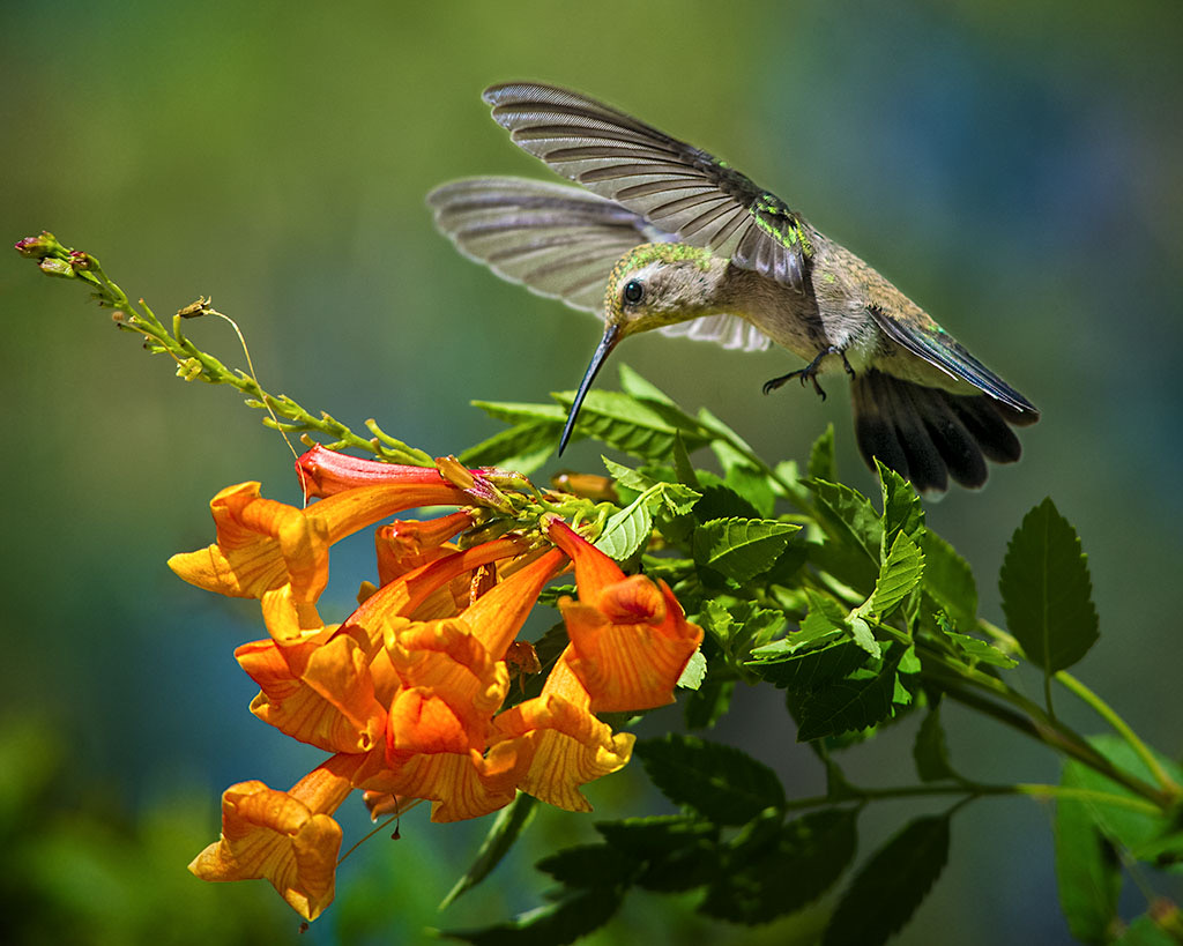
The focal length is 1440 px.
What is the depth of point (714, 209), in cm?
26.4
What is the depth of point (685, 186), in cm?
26.0
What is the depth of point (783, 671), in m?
0.210
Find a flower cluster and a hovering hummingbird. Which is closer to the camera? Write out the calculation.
Flower cluster: at (421, 661), depth: about 19.4 cm
Hovering hummingbird: at (726, 277), depth: about 29.0 cm
Compare the depths: 19.4 < 29.0
Closer: flower cluster
